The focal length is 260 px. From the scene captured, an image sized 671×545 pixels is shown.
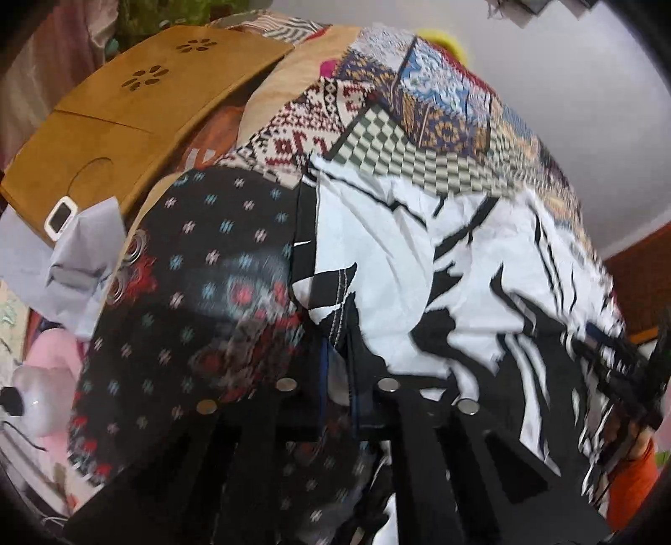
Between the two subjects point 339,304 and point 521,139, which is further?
point 521,139

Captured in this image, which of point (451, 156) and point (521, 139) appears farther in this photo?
point (521, 139)

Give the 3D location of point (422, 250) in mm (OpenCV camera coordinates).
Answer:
(55, -13, 155)

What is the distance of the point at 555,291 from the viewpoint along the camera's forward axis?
176 mm

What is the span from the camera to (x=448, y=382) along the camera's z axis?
0.125 metres

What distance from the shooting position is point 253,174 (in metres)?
0.154

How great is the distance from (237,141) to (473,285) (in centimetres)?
22.7

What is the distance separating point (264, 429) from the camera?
5.7cm

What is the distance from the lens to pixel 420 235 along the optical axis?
161mm

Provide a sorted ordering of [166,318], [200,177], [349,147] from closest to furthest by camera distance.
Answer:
1. [166,318]
2. [200,177]
3. [349,147]

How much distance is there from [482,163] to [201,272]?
0.374 meters

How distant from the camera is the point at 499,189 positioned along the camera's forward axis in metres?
0.277

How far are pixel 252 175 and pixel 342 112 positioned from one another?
17.6cm

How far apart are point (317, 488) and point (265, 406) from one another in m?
0.084

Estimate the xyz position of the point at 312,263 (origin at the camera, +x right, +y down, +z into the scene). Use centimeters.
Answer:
(-1.2, -0.4, 12.8)

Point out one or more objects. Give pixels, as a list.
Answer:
- wooden board (126, 109)
- grey garment (79, 259)

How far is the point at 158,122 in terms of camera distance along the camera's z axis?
0.691ft

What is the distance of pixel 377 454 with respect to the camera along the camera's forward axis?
0.119 meters
